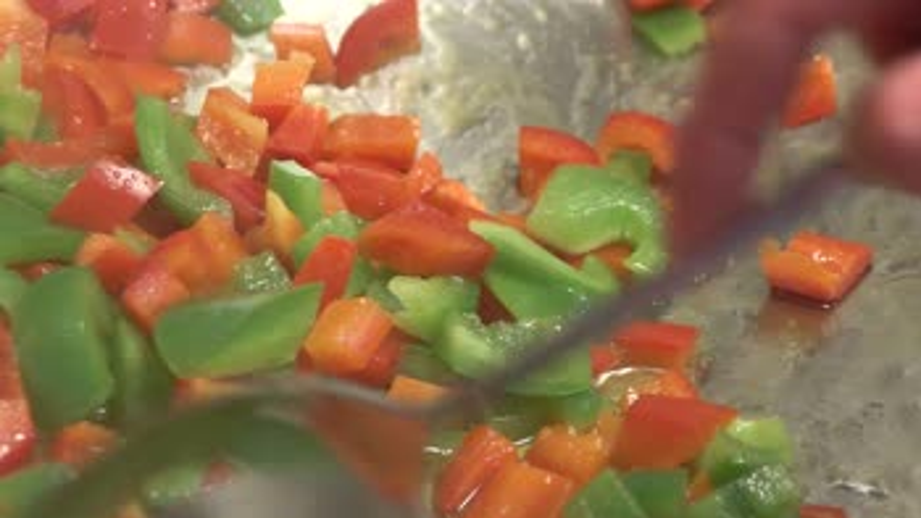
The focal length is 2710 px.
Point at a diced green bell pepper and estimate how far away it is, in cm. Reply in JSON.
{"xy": [238, 332], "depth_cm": 37.4}
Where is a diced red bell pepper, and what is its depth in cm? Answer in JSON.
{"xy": [424, 243], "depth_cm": 38.9}
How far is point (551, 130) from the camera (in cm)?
41.7
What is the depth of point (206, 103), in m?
0.409
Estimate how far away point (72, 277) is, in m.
0.378
